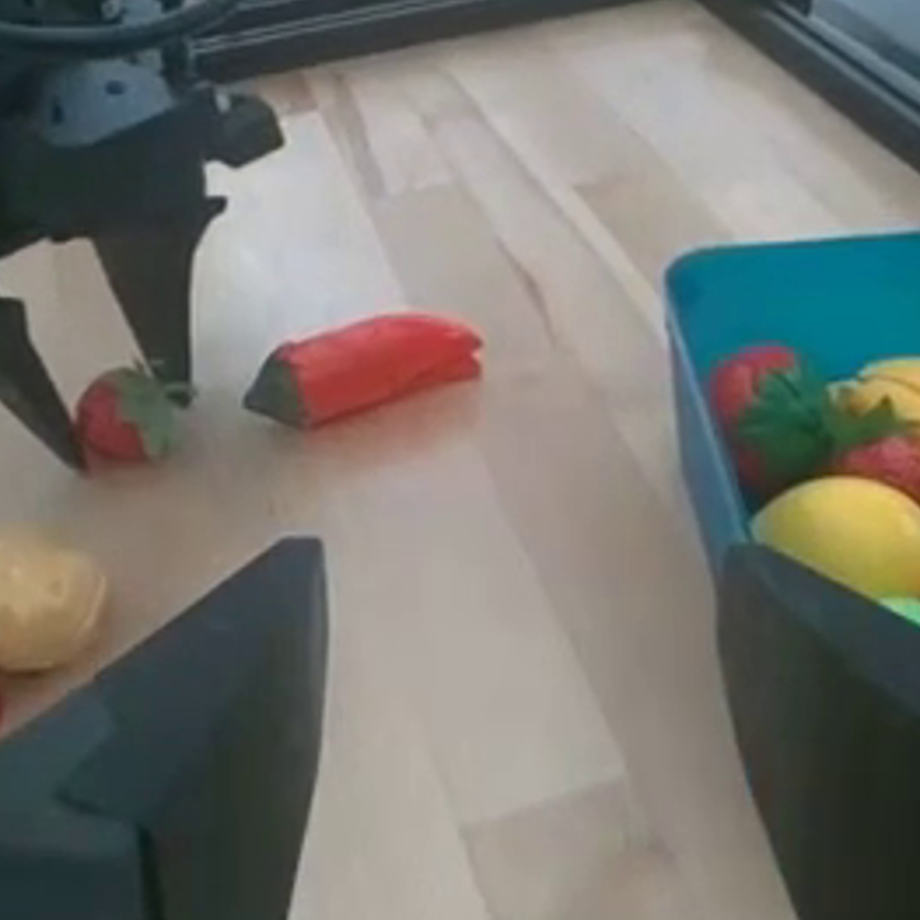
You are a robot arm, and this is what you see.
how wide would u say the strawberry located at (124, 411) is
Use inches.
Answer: Approximately 1.4 in
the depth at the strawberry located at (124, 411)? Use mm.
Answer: Approximately 395 mm
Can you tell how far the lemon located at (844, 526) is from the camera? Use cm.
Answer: Approximately 30.2 cm
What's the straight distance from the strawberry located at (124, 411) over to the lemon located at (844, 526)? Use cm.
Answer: Approximately 23.9 cm
